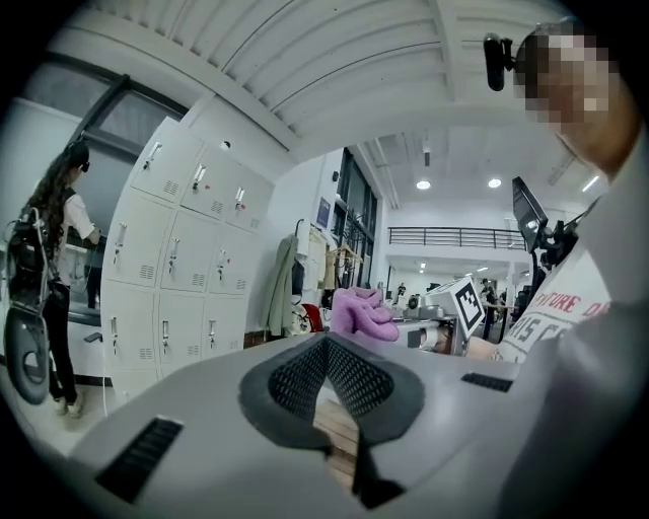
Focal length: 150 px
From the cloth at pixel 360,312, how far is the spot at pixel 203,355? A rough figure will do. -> 1.2 m
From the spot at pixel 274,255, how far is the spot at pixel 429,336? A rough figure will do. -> 1.8 m
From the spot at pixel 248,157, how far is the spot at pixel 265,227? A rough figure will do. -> 0.8 m
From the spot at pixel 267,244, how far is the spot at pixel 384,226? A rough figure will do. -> 5.5 m
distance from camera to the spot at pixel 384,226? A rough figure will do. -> 6.1 m
